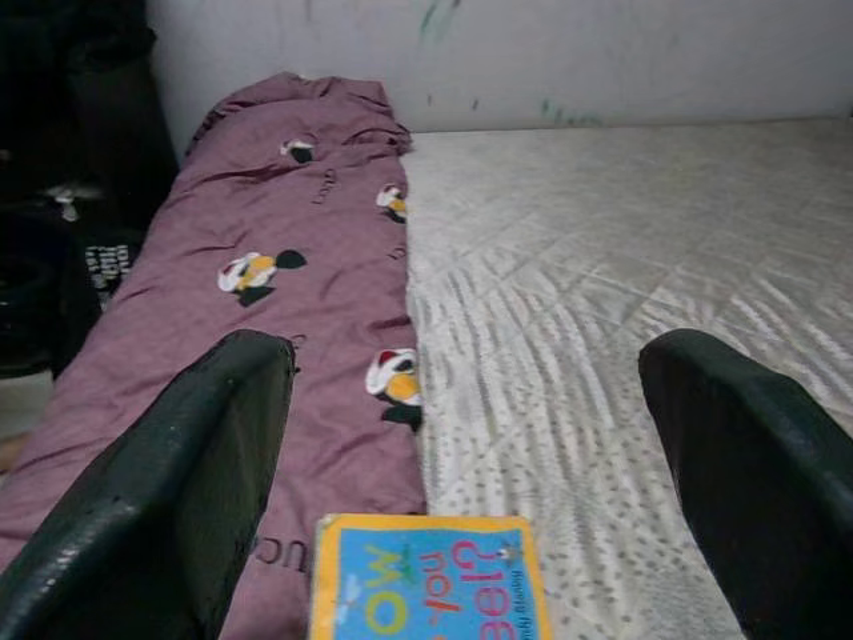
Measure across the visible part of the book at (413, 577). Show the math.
Physical size ≈ 18.1 cm
Opposite edges: (315, 577), (540, 577)
Apparent size = 540 − 315 = 225 px
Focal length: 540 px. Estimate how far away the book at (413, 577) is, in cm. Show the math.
Depth = focal length × physical size / apparent size = 540 × 18.1 / 225 = 43.4 cm
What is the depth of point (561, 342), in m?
0.708
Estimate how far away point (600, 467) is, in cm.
54.5
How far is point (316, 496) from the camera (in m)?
0.478
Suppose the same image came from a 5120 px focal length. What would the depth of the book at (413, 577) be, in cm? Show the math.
Depth = focal length × physical size / apparent size = 5120 × 18.1 / 225 = 411.9 cm
